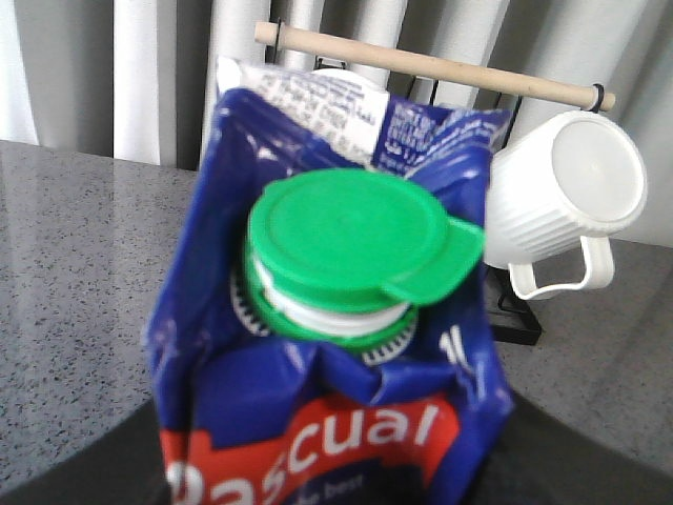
Q1. Where along the depth axis is the green cap at pixel (357, 245), counting from the camera, in centimetres? Roughly is fine. Number only.
A1. 7

